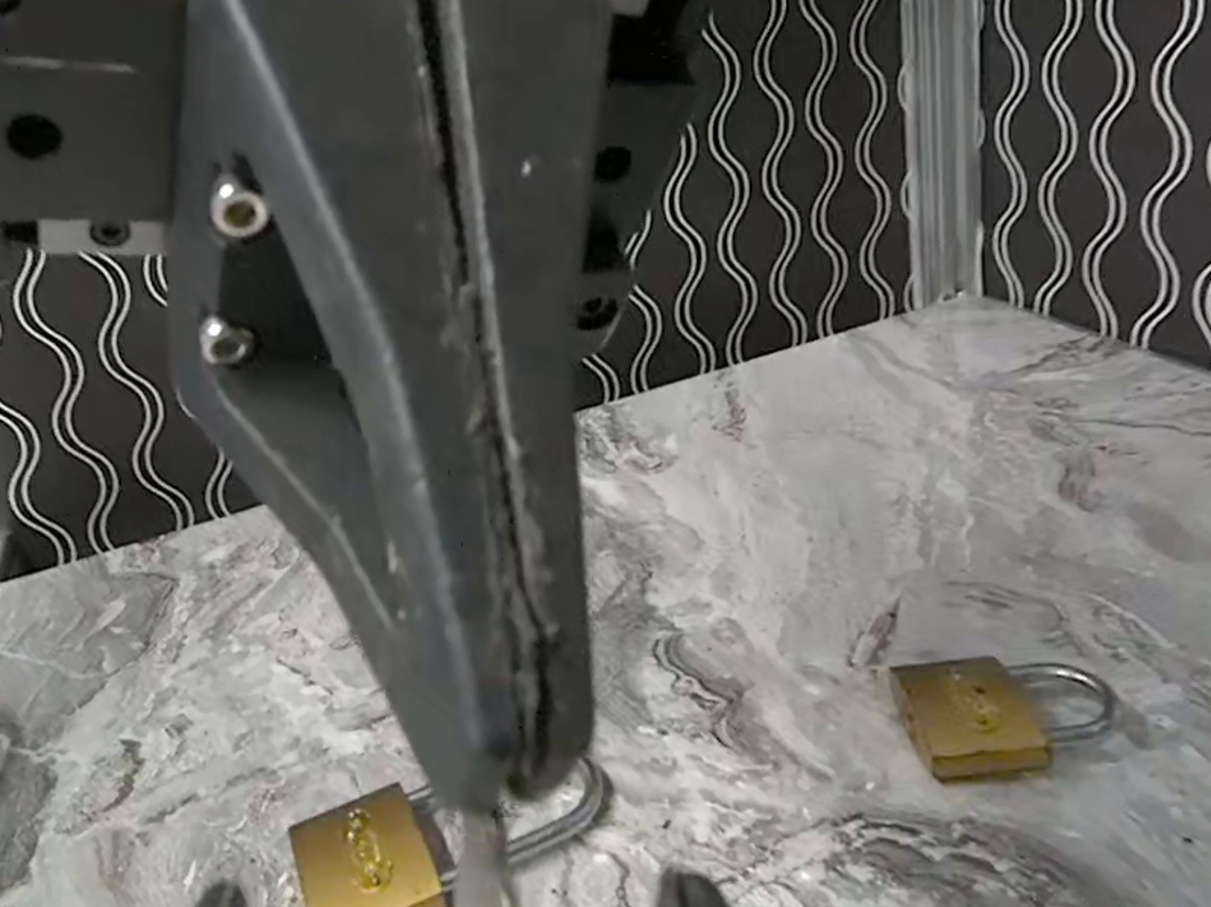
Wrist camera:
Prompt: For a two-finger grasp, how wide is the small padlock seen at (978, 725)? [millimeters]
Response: 39 millimeters

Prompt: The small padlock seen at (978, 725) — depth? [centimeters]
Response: 36.1 centimeters

